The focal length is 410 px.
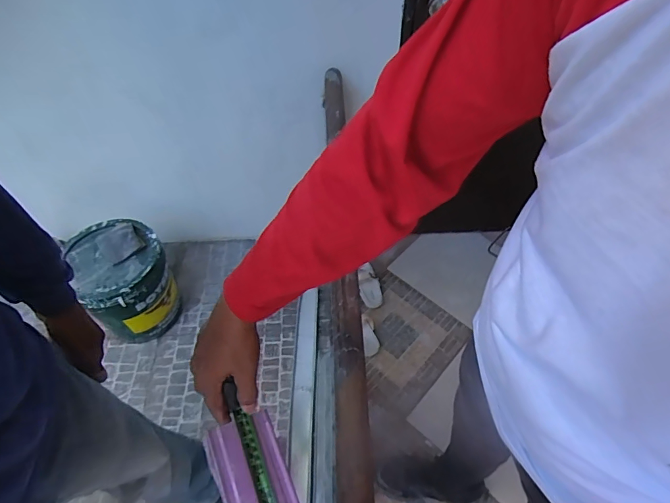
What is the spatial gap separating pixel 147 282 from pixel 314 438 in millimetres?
700

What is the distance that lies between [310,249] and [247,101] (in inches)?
45.34

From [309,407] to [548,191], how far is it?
1.240 m

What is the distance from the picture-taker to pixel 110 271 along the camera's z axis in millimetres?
1218

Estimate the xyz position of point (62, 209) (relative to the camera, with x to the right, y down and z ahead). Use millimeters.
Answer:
(-955, -149, 1437)

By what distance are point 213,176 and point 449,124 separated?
4.800ft

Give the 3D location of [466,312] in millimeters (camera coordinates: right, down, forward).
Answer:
(497, 231, 1554)

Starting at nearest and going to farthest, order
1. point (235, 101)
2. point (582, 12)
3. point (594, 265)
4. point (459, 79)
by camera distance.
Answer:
point (582, 12) < point (594, 265) < point (459, 79) < point (235, 101)

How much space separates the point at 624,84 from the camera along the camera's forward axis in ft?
0.623

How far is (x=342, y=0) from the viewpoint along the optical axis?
1182mm

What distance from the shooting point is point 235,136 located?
1.533 meters

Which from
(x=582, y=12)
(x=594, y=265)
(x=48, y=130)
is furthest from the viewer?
(x=48, y=130)

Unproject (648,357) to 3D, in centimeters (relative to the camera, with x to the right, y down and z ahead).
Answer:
(15.9, 5.4, 20.8)

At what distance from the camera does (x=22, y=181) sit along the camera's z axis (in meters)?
1.287

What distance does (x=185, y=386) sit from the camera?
137.1cm

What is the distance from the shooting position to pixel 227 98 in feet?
4.441

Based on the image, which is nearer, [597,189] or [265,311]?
[597,189]

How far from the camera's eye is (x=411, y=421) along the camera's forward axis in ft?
4.275

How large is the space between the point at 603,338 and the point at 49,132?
141.4 centimetres

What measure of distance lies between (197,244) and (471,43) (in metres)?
1.645

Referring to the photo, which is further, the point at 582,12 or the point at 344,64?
the point at 344,64

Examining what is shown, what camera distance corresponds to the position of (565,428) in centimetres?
29.3

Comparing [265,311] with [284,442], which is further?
[284,442]
